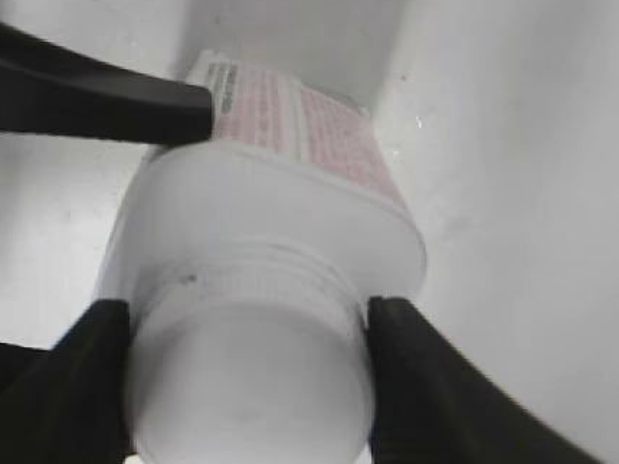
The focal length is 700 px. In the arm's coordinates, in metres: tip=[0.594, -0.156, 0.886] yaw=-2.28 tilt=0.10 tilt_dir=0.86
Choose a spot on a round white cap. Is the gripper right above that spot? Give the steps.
Round white cap: at (248, 396)
Where the gripper would land: (251, 354)
Offset right in the image ~ 0.001 m
Offset up in the image ~ 0.003 m
Image right, in the arm's axes = (cos(yaw), sin(yaw)) = (cos(-2.28), sin(-2.28)) = (-0.651, -0.759)
Image up, in the arm's axes = (-sin(yaw), cos(yaw)) = (0.759, -0.651)
Move = offset right * image right + offset up * image up = 0.001 * (-0.651, -0.759) + 0.003 * (0.759, -0.651) = (0.002, -0.003) m
New position = tip + move = (0.594, -0.156) + (0.002, -0.003) = (0.596, -0.159) m
Length of the move = sqrt(0.002**2 + (-0.003)**2) = 0.004 m
Lined up (within 0.02 m)? 0.004 < 0.02, so yes
